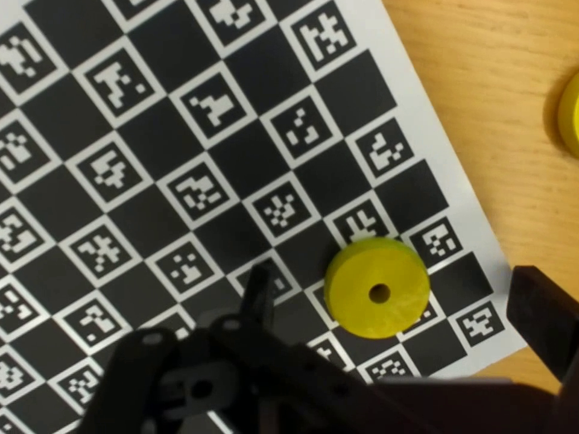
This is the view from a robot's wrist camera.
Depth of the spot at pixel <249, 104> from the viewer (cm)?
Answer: 14.0 centimeters.
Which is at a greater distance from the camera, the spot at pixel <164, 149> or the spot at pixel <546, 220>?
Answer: The spot at pixel <546, 220> is further away.
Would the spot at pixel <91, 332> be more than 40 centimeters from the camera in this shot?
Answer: no
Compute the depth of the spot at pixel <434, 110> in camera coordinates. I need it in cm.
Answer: The spot at pixel <434, 110> sits about 15.6 centimeters away.
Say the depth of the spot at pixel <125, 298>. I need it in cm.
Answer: About 16.0 centimeters from the camera.
